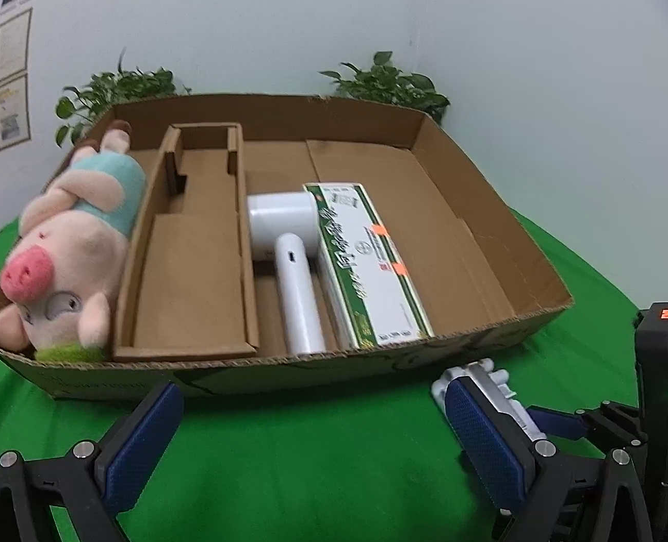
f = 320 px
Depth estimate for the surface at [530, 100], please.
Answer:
roughly 62.6 centimeters
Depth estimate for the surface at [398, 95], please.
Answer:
roughly 95.2 centimeters
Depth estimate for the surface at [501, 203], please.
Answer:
roughly 31.2 centimeters
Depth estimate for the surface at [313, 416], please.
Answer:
roughly 19.4 centimeters
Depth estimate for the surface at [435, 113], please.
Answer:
roughly 100.3 centimeters
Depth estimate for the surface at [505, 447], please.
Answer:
roughly 6.6 centimeters
